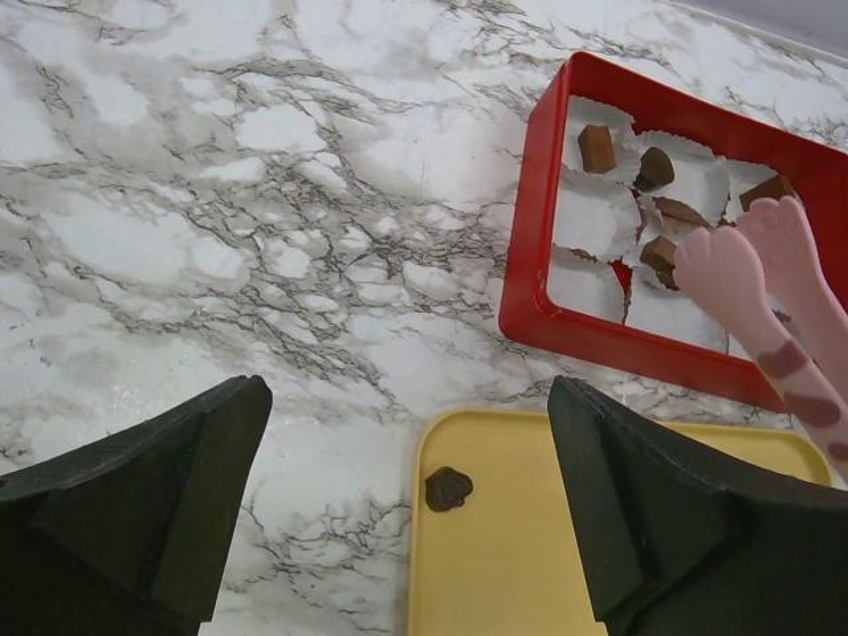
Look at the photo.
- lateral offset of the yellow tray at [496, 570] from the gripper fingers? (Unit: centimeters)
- 4.7 centimeters right
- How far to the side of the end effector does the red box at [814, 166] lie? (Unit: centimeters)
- 31.8 centimeters right
